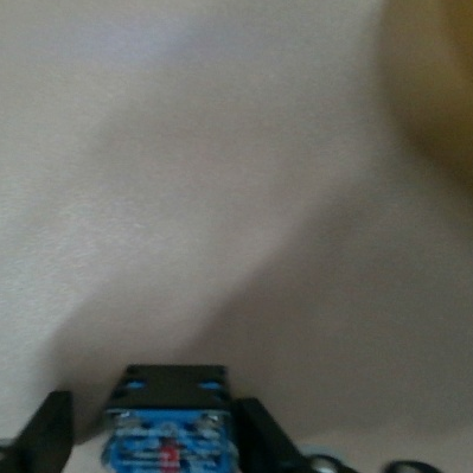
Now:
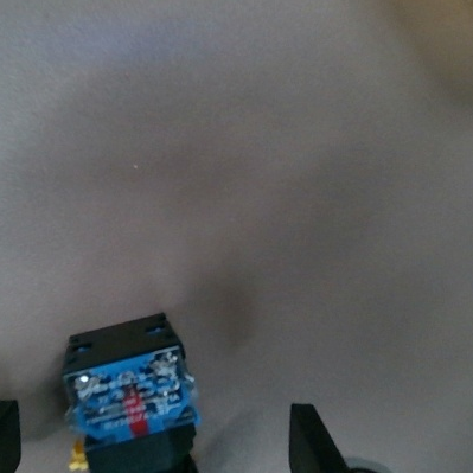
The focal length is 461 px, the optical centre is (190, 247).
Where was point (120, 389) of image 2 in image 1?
moved
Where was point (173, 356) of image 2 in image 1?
moved
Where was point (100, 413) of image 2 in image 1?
moved
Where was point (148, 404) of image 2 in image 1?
moved
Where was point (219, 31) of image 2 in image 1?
out of view
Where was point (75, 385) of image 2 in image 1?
moved
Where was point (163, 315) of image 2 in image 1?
moved
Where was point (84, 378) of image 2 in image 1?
moved
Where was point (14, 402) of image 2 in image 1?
on the gripper
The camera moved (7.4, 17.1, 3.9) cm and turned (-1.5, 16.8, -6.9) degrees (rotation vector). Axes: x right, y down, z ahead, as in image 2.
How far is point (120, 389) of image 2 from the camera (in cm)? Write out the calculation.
In image 1: it moved, so can't triangulate
Depth ≈ 12.7 cm
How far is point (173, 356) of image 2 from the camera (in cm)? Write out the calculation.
In image 1: it moved, so can't triangulate
Depth ≈ 13.0 cm
